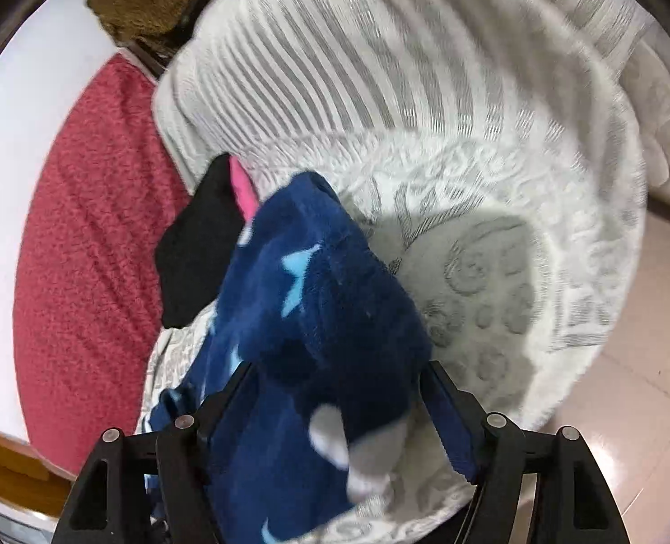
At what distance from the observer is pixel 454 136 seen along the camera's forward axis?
0.584 ft

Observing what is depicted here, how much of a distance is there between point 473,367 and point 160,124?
0.69m

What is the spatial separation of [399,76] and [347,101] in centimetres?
7.0

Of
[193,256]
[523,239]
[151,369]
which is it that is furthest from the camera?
[151,369]

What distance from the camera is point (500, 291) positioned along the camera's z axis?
0.466ft

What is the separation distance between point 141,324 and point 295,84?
0.59 metres

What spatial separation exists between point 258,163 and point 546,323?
1.399 ft

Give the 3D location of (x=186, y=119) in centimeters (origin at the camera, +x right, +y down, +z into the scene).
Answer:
(-29.1, -30.3, 43.0)

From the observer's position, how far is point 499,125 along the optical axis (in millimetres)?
156

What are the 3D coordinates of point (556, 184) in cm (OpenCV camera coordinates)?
(14.1, -5.9, 13.1)

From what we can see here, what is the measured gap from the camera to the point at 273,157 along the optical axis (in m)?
0.38

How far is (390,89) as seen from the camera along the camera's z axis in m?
0.21

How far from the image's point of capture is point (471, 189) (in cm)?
16.9

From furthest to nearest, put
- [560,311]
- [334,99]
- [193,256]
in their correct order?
[193,256]
[334,99]
[560,311]

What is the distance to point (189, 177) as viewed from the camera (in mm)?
536

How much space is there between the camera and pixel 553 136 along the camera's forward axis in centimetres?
13.2

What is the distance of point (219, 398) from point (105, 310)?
62.9 cm

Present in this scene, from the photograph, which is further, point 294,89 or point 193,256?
point 193,256

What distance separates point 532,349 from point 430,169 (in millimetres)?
143

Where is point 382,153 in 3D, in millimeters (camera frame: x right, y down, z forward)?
(40, -104, 226)

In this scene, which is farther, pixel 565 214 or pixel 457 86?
pixel 457 86

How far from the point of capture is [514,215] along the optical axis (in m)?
0.14
